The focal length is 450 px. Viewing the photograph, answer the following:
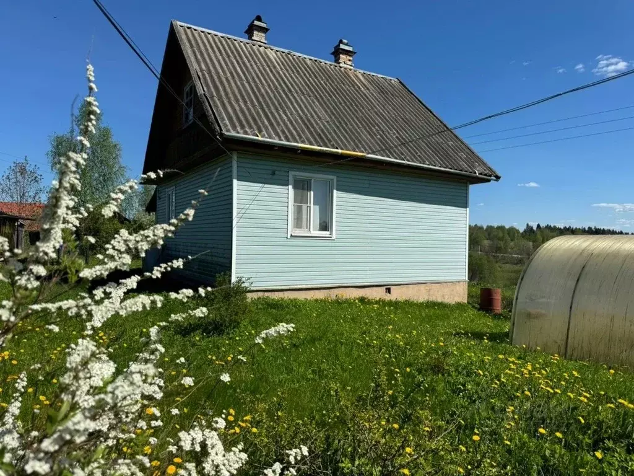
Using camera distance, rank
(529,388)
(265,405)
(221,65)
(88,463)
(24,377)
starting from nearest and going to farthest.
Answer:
(88,463)
(24,377)
(265,405)
(529,388)
(221,65)

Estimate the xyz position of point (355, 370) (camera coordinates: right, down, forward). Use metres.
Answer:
(0.45, 1.55, 5.29)

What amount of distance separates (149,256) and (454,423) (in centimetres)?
1374

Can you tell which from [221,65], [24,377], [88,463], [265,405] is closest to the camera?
[88,463]

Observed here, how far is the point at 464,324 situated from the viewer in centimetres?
981

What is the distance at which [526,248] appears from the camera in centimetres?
4141

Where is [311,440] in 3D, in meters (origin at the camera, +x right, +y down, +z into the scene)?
(-0.03, 1.31, 2.91)

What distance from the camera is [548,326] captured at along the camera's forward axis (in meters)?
7.16

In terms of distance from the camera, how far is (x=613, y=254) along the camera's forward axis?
702 centimetres

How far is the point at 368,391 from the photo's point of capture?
14.6ft

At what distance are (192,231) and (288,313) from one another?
5272 mm

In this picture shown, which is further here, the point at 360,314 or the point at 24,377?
the point at 360,314

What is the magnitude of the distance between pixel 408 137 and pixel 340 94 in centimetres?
253

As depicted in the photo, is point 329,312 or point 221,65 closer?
point 329,312

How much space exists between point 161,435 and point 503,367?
391cm

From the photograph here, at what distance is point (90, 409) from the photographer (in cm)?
128

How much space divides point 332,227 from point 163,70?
24.8ft

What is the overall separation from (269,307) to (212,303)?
177cm

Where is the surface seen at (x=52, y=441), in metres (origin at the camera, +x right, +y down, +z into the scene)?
(-0.64, 0.49, 1.09)

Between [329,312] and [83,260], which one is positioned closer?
[83,260]

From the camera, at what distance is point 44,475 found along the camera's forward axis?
1.17 meters

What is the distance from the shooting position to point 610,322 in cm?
643

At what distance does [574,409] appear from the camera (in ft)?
12.9
